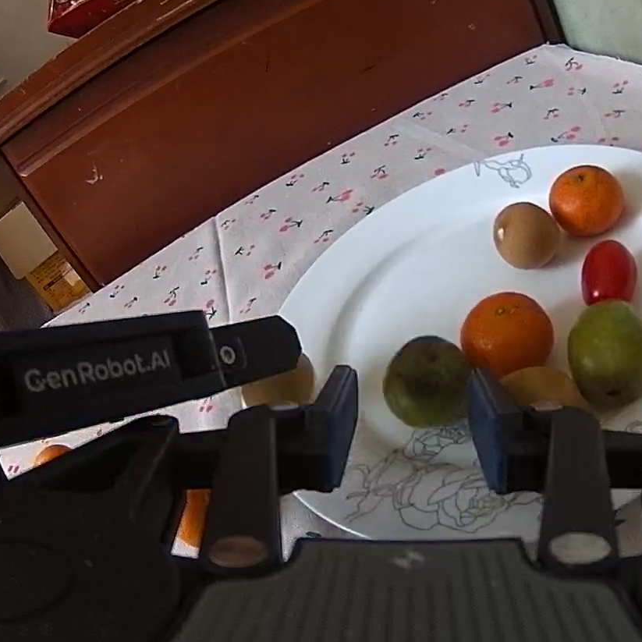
- If the robot turned its wrist camera as little as possible so that the cherry tomato seen at (x=608, y=277) ended up dead centre, would it turn right or left? Format: JSON
- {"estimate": "right"}
- Suppose the lens faces south horizontally: is the brown fruit seen at (x=525, y=231) more to the west or east of the image centre? Format: JSON
- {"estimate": "west"}
- Which way should the camera pan to bring the cherry tomato seen at (x=608, y=277) to the middle of the frame: right or left? Format: JSON
- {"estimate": "right"}
